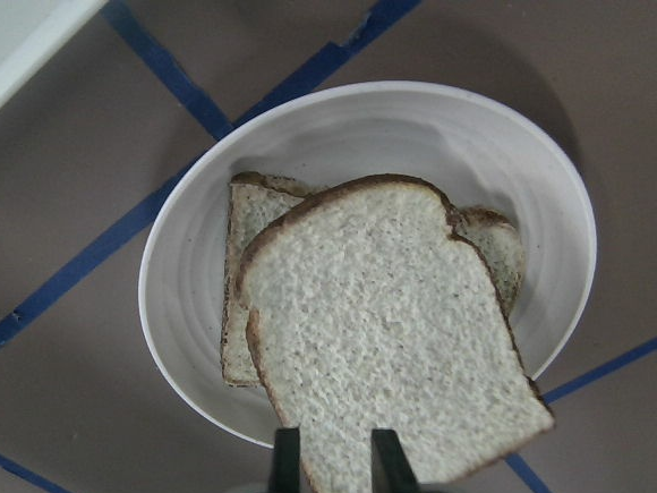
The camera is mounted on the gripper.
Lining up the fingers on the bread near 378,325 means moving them two centimetres right and three centimetres up.
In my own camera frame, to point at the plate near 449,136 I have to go up.
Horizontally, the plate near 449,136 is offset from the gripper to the right.
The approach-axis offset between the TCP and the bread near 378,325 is five centimetres.
